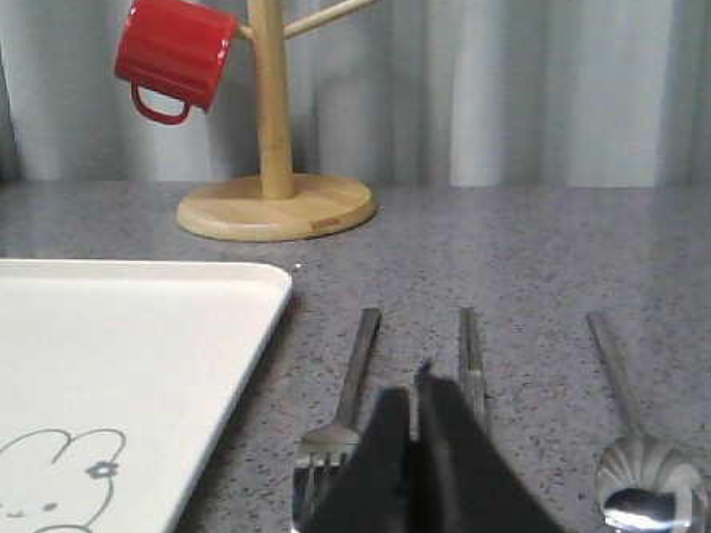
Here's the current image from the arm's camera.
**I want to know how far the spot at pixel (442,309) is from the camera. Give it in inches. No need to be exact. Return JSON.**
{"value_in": 17}

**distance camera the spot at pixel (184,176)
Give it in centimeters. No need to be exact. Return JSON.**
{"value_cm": 72}

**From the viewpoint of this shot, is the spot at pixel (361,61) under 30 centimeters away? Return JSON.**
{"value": false}

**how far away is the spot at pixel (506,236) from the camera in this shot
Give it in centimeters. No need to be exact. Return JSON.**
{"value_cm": 55}

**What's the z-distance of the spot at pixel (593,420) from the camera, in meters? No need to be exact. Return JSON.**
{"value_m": 0.33}

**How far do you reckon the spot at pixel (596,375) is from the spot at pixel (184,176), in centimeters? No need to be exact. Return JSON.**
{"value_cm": 47}

